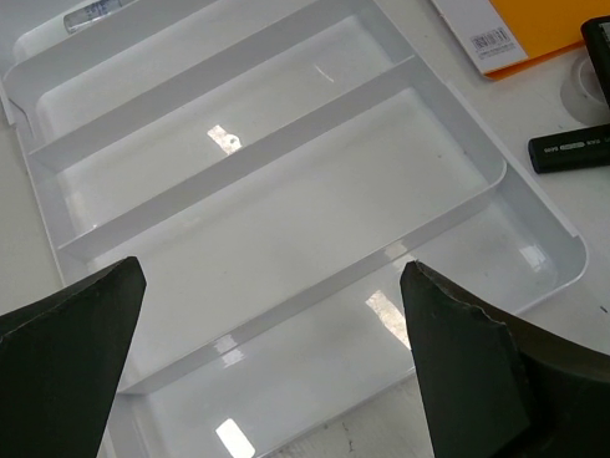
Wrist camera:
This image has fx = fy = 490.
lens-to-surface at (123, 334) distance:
14 cm.
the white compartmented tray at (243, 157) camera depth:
32 cm.
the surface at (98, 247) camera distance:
32 cm.
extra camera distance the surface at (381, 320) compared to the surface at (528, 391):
22 cm.
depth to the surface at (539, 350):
8 cm.
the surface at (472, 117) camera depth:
29 cm.
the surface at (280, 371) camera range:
29 cm.
